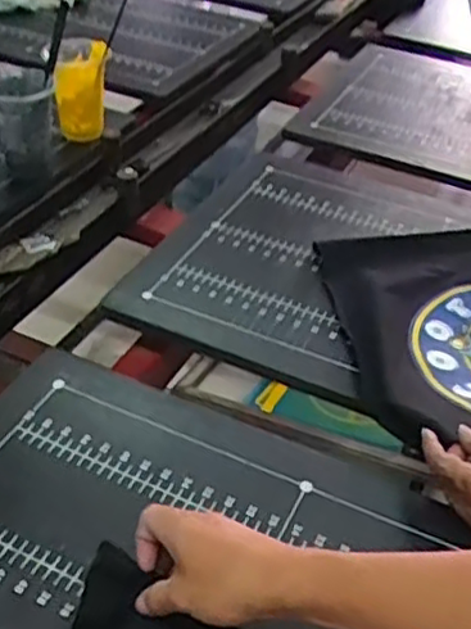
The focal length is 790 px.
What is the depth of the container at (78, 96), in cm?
110.7
